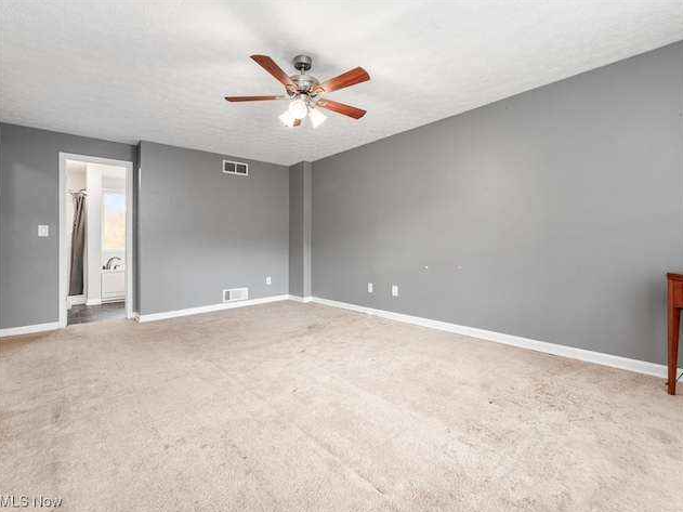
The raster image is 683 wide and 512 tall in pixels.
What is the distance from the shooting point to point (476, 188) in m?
3.38

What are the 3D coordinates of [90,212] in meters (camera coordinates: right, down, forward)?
(-4.40, -0.76, 5.48)

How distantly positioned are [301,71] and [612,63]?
2.49 meters

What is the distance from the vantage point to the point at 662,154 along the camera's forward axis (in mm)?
2338

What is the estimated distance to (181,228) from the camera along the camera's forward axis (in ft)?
14.9

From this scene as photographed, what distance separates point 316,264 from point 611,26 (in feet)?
14.1

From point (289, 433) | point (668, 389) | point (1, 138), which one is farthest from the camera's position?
point (1, 138)

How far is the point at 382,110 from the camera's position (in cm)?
338

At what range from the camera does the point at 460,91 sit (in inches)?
116

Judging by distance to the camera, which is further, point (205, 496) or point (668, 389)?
point (668, 389)

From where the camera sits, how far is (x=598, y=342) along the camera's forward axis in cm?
264

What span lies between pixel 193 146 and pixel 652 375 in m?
5.55

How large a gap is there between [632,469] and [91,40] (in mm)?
3984

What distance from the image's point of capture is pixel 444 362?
2707 millimetres

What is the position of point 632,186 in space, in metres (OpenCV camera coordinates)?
(2.28, -0.54, 2.46)

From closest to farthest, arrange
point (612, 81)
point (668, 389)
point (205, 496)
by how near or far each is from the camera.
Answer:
point (205, 496) → point (668, 389) → point (612, 81)

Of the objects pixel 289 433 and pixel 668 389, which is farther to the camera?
pixel 668 389

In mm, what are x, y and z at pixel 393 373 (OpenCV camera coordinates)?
(410, 931, 2473)

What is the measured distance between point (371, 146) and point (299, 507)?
415 cm

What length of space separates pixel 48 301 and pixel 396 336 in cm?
418

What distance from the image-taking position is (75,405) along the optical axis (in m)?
2.00

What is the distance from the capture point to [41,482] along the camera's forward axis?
1.35 m
